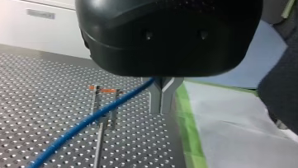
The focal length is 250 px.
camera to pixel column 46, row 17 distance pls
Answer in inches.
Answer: 44.5 inches
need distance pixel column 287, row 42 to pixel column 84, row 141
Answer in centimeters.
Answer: 97.9 centimeters
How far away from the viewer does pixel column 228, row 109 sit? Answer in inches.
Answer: 27.0 inches
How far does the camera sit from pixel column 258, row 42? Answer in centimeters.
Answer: 106.0 centimeters
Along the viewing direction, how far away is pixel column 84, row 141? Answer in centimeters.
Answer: 44.3 centimeters
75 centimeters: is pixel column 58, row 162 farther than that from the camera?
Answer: no
